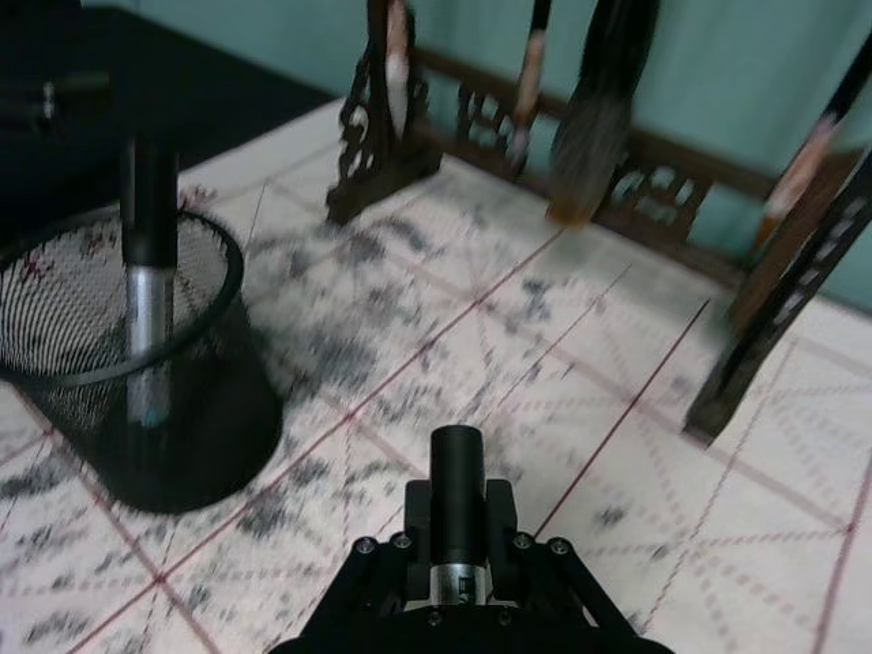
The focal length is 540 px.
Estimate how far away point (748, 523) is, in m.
0.223
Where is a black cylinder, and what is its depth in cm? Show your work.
Location: (458, 541)
Edge pixels: (458, 425), (458, 562)
Span in the image = 562 - 425 = 137 px
True span ≈ 3.8 cm
Depth = focal length × true span / span in the image = 540 × 3.8 / 137 = 15.0 cm
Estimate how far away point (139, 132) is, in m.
0.437
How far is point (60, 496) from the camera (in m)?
0.226
